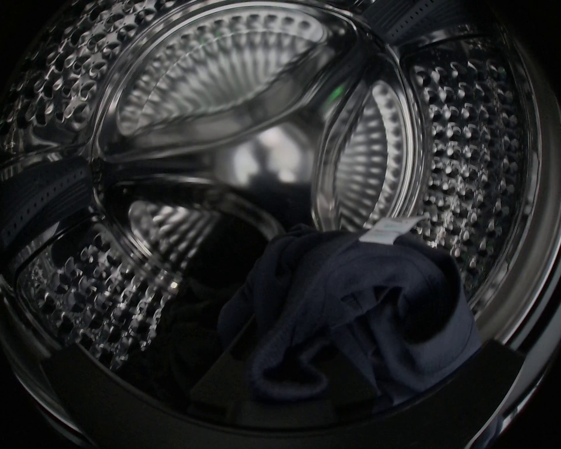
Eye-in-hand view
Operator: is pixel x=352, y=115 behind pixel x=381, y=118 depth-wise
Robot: No
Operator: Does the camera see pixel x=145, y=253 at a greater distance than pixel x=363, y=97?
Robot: Yes
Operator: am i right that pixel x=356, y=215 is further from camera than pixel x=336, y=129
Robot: Yes
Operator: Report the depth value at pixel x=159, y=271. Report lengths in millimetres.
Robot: ~193 mm
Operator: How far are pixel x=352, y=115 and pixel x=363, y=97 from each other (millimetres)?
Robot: ~34 mm
